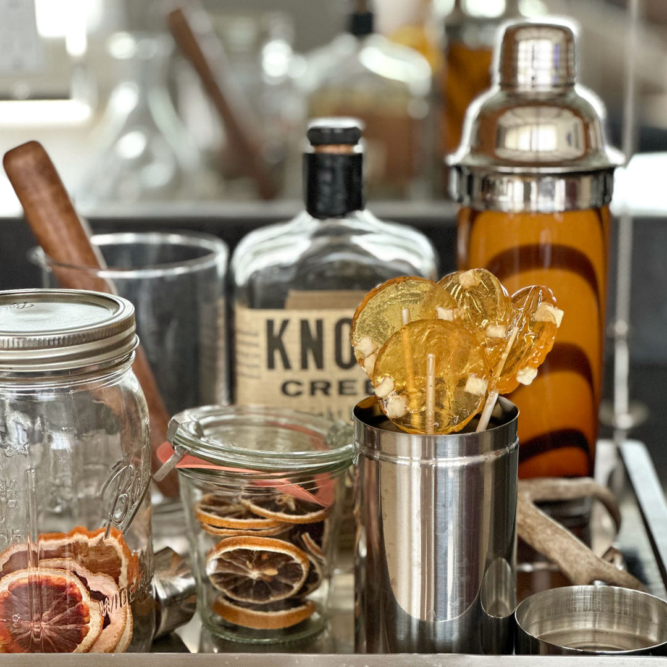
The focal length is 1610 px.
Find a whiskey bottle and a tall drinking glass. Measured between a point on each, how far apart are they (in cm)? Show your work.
Whiskey bottle: pixel (316, 283), depth ≈ 87.9 cm
Tall drinking glass: pixel (168, 307), depth ≈ 91.5 cm
Offset across the image ≈ 8.5 cm
Depth offset = 91.5 - 87.9 = 3.6 cm
Total distance = √(offset across the image² + depth offset²) = √(8.5² + 3.6²) = 9.2 cm
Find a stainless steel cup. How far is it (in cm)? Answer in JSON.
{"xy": [435, 536], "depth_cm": 71.4}
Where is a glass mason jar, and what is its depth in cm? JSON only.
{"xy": [261, 515], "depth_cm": 76.5}
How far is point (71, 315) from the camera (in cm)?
73.9
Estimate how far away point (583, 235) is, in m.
0.844
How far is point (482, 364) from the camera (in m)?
0.705
